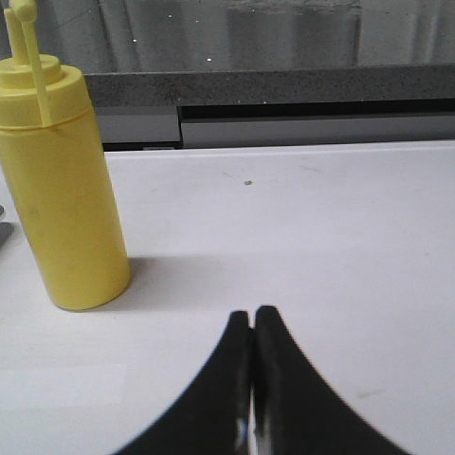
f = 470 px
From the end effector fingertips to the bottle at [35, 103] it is 211 millimetres.
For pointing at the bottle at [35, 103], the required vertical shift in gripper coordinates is up.
